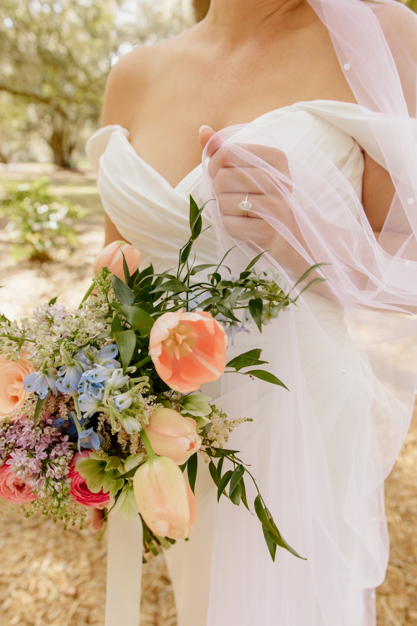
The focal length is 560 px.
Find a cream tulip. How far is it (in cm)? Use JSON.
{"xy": [164, 498], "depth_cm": 46.5}
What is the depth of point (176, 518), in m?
0.463
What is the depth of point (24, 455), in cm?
52.8
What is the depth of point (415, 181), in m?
0.666
